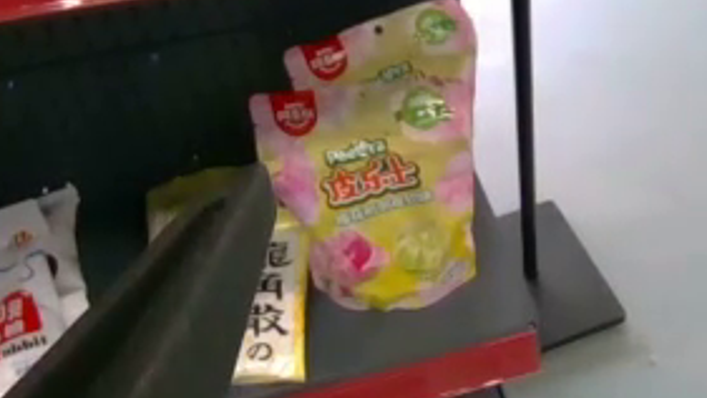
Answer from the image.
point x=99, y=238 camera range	35 in
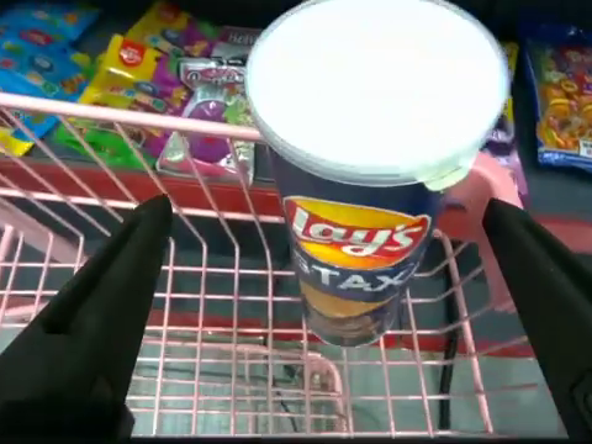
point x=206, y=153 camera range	18 in
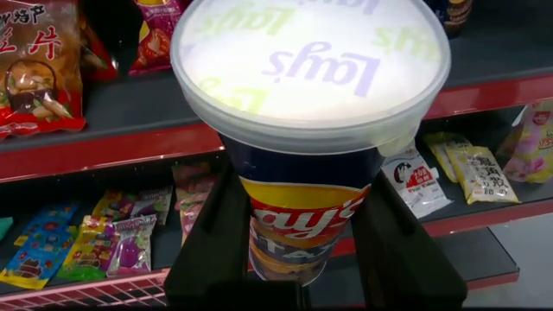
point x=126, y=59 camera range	20 in
